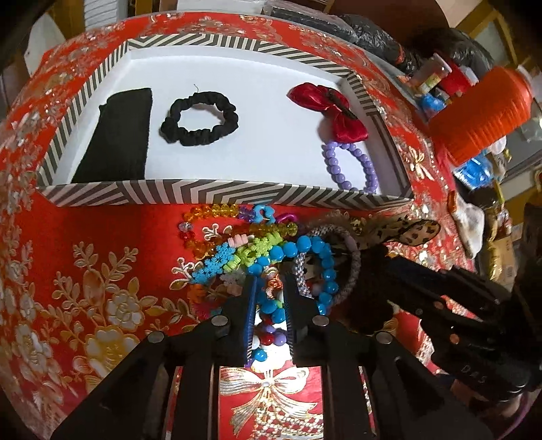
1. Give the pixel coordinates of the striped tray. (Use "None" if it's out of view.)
216,196
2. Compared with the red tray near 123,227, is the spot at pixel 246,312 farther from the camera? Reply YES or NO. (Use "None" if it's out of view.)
None
